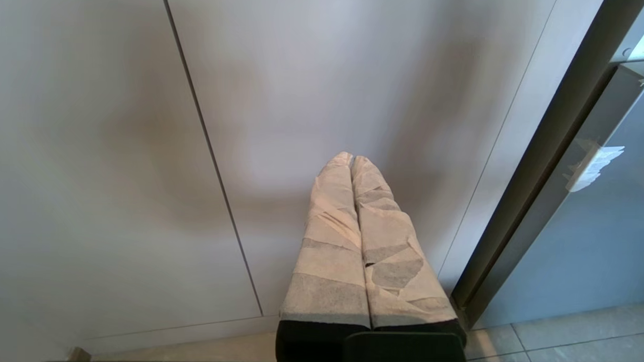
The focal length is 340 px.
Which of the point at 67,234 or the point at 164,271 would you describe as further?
the point at 164,271

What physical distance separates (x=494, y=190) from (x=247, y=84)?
1.666 ft

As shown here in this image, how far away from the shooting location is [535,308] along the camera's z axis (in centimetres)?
92.4

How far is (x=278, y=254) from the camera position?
2.296ft

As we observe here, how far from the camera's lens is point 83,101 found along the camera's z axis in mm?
409

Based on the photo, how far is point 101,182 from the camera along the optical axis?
0.496 m

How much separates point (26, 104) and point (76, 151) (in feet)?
0.251

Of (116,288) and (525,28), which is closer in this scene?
(525,28)

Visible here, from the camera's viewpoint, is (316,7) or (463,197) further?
(463,197)

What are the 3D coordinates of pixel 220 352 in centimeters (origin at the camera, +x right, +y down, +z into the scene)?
(-27.9, 46.6, 92.1)

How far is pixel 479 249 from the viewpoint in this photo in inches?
33.19

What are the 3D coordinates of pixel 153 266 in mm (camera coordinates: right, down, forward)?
(-327, 166, 658)

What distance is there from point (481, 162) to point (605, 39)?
9.14 inches

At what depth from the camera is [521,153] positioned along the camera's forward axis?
607 mm

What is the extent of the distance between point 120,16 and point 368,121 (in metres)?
0.322

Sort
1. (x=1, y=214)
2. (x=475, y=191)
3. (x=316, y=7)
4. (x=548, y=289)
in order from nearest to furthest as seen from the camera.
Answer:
(x=316, y=7), (x=1, y=214), (x=475, y=191), (x=548, y=289)

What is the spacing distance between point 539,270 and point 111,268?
0.882 metres

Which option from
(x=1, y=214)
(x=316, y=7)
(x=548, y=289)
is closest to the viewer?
(x=316, y=7)

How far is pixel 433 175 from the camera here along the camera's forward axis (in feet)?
1.995

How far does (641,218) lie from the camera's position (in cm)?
66.4

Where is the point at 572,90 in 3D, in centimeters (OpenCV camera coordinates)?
(38.2, -13.9, 53.2)

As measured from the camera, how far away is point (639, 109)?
45.8 centimetres

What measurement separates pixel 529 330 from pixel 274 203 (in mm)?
884
